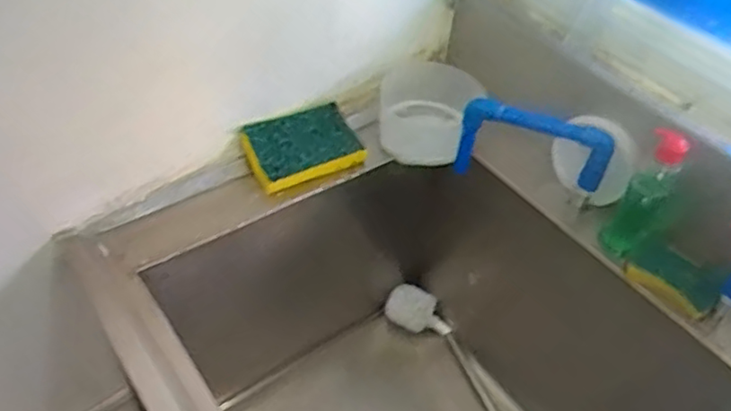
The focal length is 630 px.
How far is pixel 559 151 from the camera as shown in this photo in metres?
0.79

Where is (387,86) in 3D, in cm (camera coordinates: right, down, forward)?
(3.0, -16.3, 86.7)

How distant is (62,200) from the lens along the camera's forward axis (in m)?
0.67

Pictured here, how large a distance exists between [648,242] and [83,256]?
2.084 ft

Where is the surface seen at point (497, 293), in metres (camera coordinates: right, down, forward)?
(0.235, 0.157, 1.120)

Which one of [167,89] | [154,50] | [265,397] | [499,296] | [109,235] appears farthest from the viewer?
[499,296]

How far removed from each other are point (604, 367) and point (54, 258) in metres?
0.94

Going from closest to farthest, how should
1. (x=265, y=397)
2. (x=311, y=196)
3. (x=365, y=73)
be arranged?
(x=311, y=196) → (x=365, y=73) → (x=265, y=397)

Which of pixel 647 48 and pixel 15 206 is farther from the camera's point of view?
pixel 647 48

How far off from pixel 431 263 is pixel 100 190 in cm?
56.6

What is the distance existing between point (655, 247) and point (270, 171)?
46.1 centimetres

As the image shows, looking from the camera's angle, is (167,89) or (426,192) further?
(426,192)

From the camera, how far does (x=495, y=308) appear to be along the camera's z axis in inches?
44.66

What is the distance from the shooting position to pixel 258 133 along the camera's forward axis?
2.544 feet

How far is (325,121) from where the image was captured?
31.98 inches

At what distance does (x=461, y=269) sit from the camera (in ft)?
3.56

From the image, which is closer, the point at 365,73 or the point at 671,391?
the point at 365,73

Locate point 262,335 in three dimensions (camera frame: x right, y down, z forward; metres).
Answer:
(-0.145, 0.183, 0.893)

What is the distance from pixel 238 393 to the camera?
97.2 centimetres

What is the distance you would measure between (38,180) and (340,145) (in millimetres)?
346

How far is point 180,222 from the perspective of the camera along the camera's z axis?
2.389ft

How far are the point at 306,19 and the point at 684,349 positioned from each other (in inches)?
34.22

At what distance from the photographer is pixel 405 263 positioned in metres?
1.04
